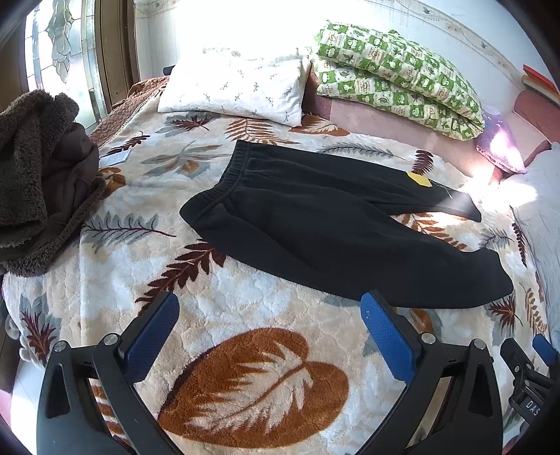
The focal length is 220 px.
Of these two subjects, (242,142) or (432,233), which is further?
(242,142)

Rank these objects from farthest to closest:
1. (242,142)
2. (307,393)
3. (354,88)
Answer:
(354,88)
(242,142)
(307,393)

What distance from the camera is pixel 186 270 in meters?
0.205

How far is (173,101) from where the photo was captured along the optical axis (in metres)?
0.456

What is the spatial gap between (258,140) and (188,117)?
230 mm

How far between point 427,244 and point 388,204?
0.092 m

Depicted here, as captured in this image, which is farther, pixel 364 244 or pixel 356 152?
pixel 356 152

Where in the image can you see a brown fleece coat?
[39,175]

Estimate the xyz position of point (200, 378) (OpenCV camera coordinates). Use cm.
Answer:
(-5.4, 11.8, 13.5)

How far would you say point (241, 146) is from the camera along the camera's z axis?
34.9 centimetres

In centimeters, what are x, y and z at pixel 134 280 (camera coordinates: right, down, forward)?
(-13.8, 5.3, 18.6)

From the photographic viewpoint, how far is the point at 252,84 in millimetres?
428

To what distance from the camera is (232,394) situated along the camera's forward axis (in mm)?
130

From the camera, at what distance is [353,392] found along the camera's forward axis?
0.134 m

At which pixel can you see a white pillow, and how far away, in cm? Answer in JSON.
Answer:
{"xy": [238, 88], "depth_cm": 43.1}

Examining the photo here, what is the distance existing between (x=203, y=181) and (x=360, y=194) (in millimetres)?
238

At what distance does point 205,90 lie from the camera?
17.14 inches

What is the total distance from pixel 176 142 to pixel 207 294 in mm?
354

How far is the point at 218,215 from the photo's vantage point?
22.8 cm

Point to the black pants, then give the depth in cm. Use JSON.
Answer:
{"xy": [326, 224], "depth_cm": 25.3}
